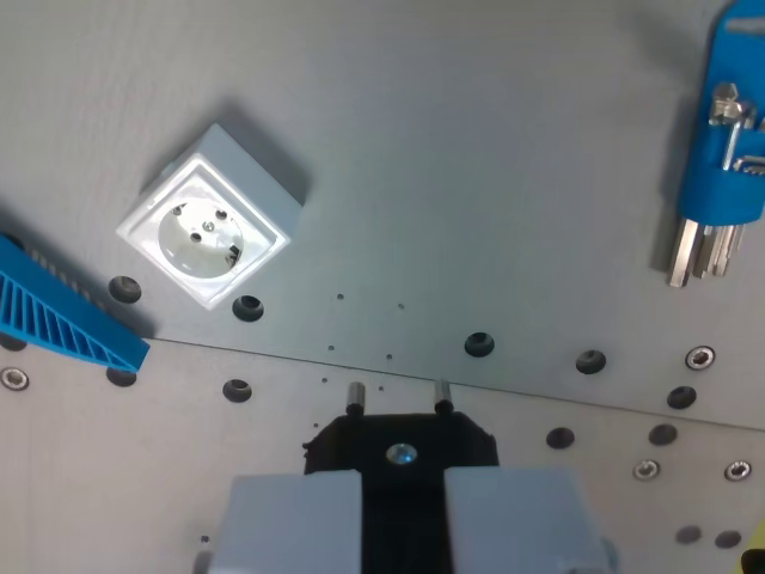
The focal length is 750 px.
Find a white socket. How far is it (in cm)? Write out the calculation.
Position in the image: (216, 215)
Edge pixels: (162, 270), (262, 170)
Apparent size = √((262 − 162)² + (270 − 170)²) = 141 px
Real size ≈ 6.9 cm
Depth = focal length × real size ÷ apparent size = 750 × 6.9 ÷ 141 = 36.7 cm
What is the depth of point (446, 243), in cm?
40.6
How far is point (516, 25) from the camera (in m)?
0.355
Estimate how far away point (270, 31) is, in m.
0.354
